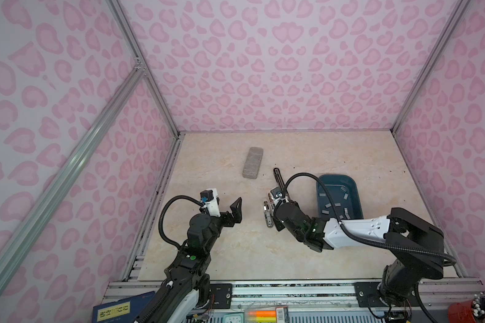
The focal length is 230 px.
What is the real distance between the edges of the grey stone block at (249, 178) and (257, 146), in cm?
17.8
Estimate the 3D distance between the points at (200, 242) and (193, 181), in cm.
46.8
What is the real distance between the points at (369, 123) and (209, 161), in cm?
86.4
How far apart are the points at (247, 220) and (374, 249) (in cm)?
49.0
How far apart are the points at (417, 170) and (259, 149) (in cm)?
76.8
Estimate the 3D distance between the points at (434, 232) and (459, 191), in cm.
53.1
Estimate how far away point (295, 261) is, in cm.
82.1
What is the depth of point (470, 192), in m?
0.820
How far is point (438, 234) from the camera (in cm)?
47.7
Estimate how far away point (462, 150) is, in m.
0.841
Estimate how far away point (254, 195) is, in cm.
99.1
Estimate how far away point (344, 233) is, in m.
0.533
